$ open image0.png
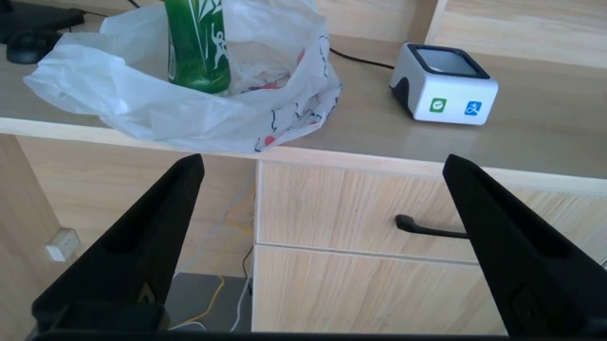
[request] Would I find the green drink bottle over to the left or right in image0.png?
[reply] Left
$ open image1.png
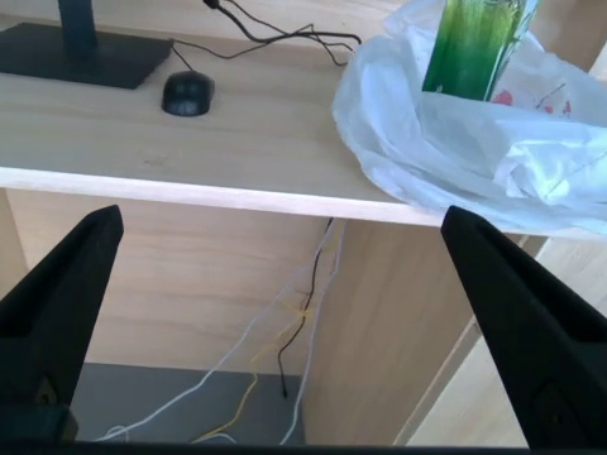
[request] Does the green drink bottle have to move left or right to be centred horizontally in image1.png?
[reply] Left
